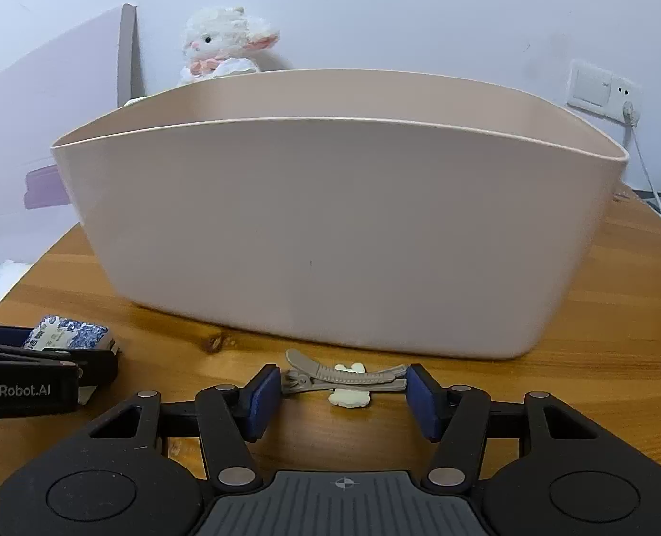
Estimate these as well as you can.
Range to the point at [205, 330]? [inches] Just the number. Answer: 7.7
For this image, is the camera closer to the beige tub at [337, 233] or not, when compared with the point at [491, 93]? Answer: Yes
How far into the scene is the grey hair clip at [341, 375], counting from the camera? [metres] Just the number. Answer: 0.157
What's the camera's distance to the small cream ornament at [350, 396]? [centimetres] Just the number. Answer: 15.2
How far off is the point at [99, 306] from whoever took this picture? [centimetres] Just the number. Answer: 21.5
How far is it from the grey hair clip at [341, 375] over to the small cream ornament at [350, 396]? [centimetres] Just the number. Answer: 1.1
